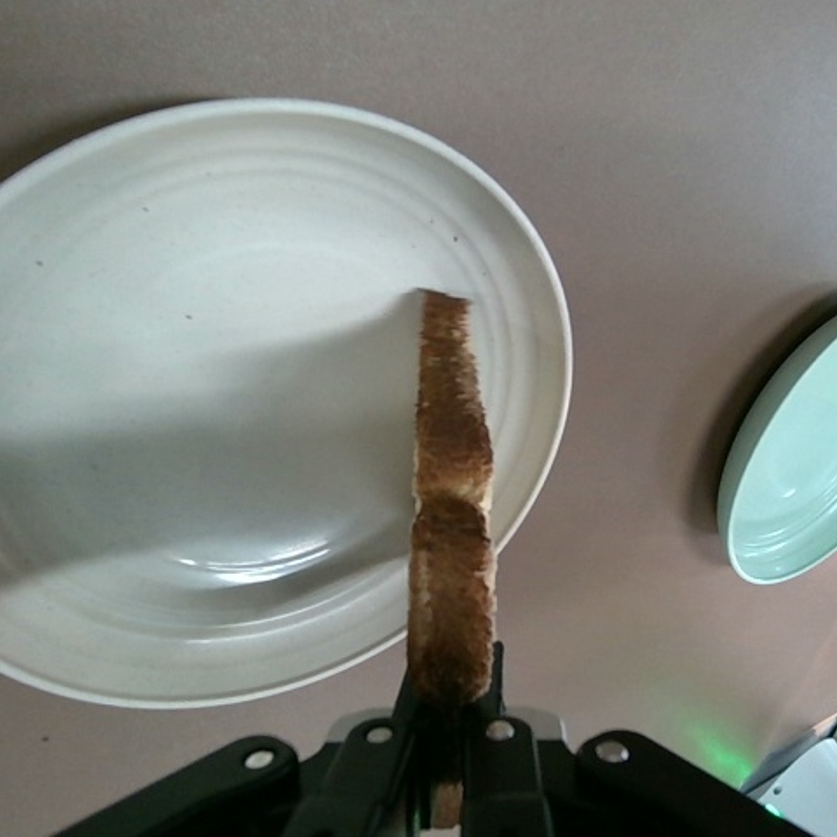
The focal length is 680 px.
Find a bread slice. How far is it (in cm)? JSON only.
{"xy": [454, 523], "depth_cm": 12.6}
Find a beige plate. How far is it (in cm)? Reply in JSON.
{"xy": [110, 262], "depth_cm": 16.8}
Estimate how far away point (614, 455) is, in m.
0.33
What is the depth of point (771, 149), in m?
0.29
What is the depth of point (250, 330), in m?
0.19
